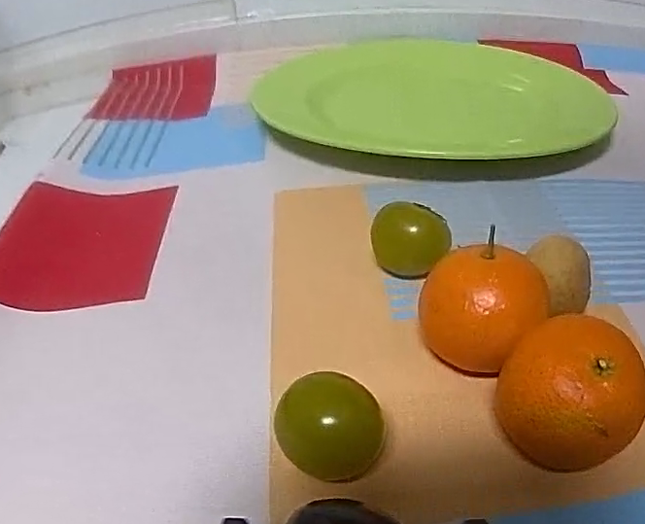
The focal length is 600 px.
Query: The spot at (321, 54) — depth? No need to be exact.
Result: Roughly 0.41 m from the viewpoint.
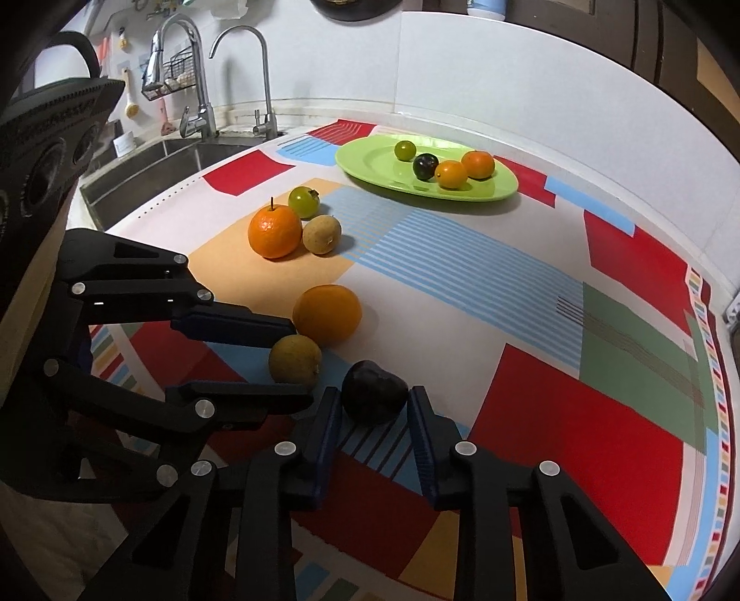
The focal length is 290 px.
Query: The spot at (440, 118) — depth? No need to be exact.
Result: Roughly 0.36 m from the viewpoint.
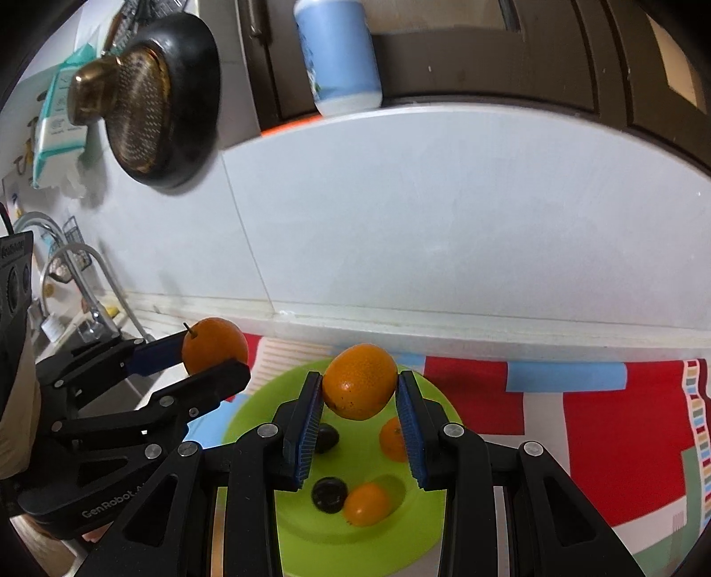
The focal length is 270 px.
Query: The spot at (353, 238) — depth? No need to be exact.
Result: Roughly 0.24 m from the viewpoint.
